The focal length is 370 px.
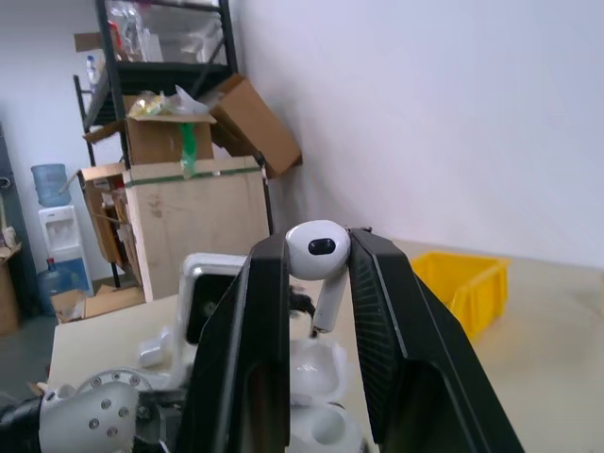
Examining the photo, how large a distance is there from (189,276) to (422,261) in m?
0.448

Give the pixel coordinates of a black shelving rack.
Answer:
[165, 85]

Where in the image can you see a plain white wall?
[453,123]

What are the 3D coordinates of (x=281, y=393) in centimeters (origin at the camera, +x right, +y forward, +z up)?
(-0.3, 6.1, -2.8)

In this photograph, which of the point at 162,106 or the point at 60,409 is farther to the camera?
the point at 162,106

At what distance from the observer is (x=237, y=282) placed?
7.3cm

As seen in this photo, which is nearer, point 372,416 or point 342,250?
point 372,416

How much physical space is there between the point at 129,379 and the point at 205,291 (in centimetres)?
10.8

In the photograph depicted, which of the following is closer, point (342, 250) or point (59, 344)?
point (342, 250)

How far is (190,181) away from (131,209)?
0.640 feet

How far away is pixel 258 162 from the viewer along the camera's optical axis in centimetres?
127.8

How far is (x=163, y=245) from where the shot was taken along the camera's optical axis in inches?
43.76

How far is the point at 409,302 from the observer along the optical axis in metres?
0.067

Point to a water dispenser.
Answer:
[61, 231]

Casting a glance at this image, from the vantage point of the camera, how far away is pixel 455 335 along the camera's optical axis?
63 millimetres

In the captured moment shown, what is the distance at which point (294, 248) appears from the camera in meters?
0.098

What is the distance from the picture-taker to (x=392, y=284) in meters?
0.070

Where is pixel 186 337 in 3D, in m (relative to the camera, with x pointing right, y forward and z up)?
(-0.063, 0.214, -0.064)

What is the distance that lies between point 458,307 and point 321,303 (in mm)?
365

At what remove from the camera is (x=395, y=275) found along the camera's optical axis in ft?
0.239
